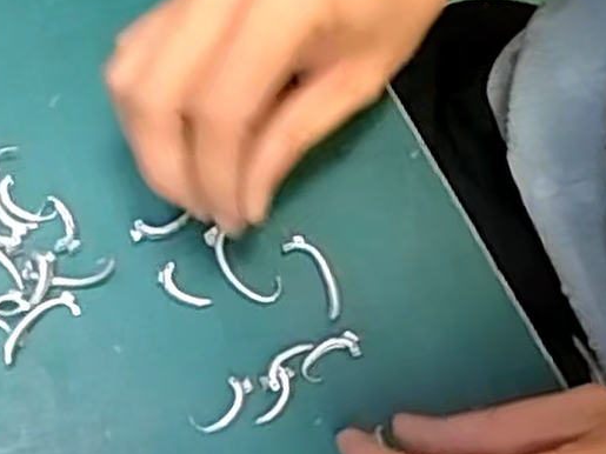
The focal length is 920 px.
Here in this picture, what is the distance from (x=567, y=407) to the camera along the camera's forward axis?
0.845ft

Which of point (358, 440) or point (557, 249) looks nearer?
point (358, 440)

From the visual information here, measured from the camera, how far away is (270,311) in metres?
0.296

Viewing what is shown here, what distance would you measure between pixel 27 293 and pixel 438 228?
137 mm

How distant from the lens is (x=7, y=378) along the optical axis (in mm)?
288

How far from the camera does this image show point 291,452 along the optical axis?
0.284 meters

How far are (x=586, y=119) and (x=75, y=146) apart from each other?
0.217 meters

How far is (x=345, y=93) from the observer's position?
0.276m

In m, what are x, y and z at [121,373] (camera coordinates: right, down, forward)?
(-0.058, 0.047, 0.290)

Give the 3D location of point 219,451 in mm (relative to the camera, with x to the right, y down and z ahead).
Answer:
(-26, 70, 283)

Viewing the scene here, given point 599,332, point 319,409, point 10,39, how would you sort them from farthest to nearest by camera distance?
point 599,332 > point 10,39 > point 319,409

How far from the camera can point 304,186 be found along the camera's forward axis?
12.17 inches

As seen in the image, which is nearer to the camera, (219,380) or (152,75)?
(152,75)

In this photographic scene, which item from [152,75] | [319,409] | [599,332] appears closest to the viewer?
[152,75]

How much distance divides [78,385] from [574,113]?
0.792 ft

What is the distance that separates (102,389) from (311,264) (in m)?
0.079

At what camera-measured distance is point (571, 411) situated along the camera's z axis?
0.256 metres

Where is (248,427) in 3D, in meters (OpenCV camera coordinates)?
(-0.017, 0.063, 0.285)

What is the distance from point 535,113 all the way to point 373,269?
0.148m

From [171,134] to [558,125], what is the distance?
0.684ft

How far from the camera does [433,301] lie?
30.1cm

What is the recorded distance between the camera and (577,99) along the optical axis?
404 millimetres
